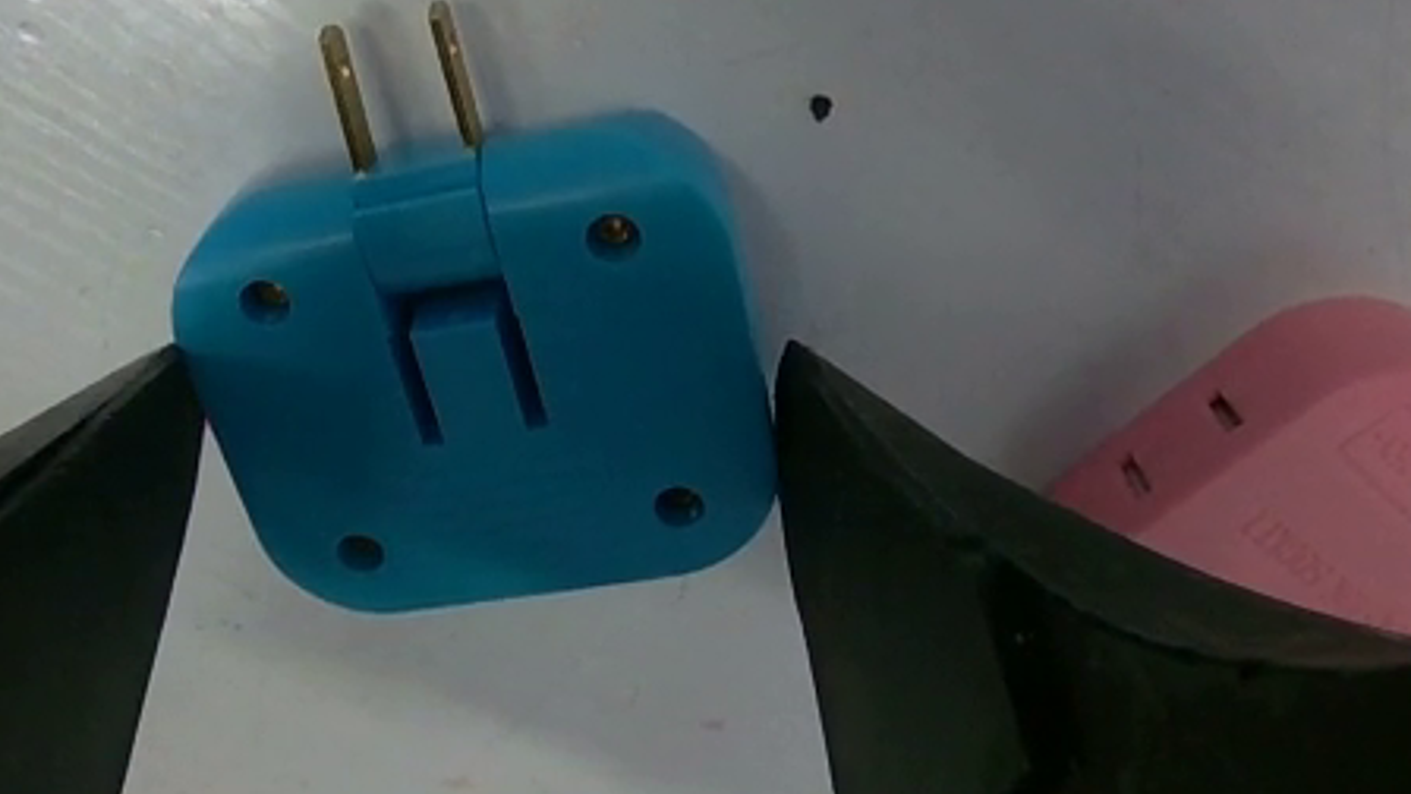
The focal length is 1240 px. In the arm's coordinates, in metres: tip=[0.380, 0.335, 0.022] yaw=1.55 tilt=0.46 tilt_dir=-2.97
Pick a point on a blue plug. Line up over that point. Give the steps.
Blue plug: pixel (477, 357)
Going straight down, the gripper lands at: (481, 377)
Gap right in the image ~ 0.001 m
Gap up in the image ~ 0.007 m
Image right, in the arm's axes = (cos(yaw), sin(yaw)) = (cos(1.55), sin(1.55)) = (0.021, 1.000)
Image up, in the arm's axes = (-sin(yaw), cos(yaw)) = (-1.000, 0.021)
Move = gap right * image right + gap up * image up = 0.001 * (0.021, 1.000) + 0.007 * (-1.000, 0.021) = (-0.007, 0.001) m
Target = tip + move = (0.380, 0.335) + (-0.007, 0.001) = (0.373, 0.336) m
Distance to move = sqrt((-0.007)**2 + 0.001**2) = 0.007 m
Lined up before moving (within 0.02 m)? 0.007 < 0.02, so yes
